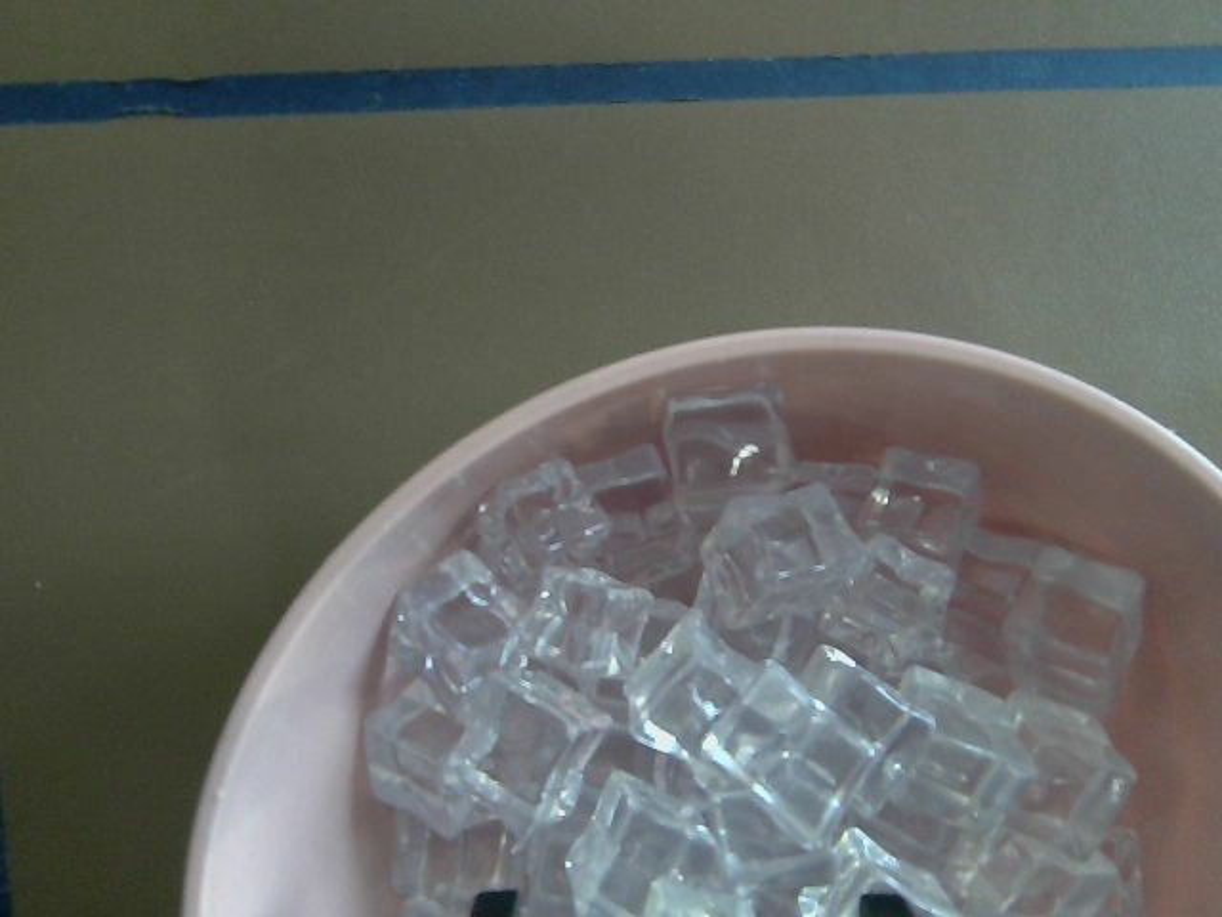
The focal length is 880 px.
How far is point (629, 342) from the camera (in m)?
0.230
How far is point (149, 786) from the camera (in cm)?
23.5
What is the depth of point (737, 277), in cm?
23.0
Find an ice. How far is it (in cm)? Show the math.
Position in the image: (1075, 619)
Edge pixels: (1048, 696), (1099, 562)
Apparent span = sqrt((1099 - 1048)^2 + (696 - 562)^2) = 143 px
Physical span: about 2.9 cm
Depth = focal length * physical span / apparent span = 880 * 2.9 / 143 = 17.8 cm
